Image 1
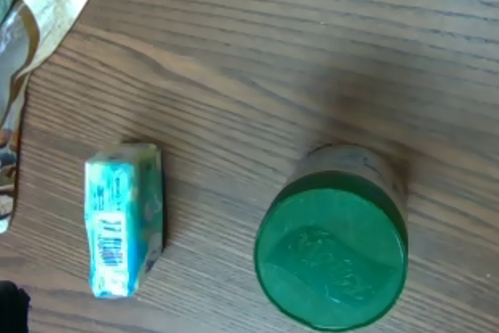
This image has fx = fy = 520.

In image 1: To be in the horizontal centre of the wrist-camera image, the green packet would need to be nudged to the right.
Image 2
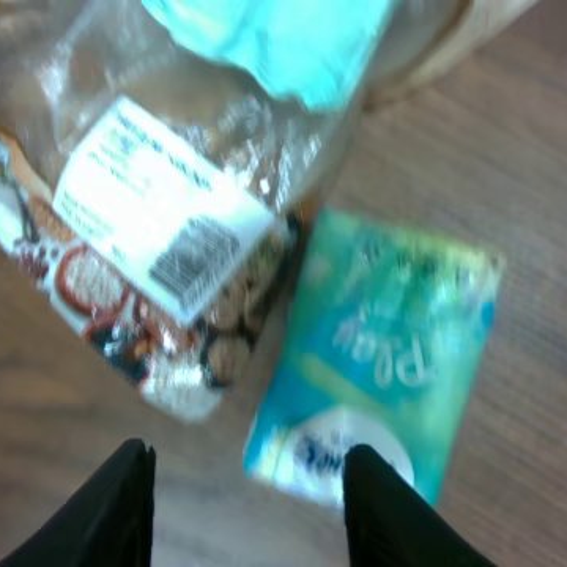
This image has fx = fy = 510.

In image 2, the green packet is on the right.
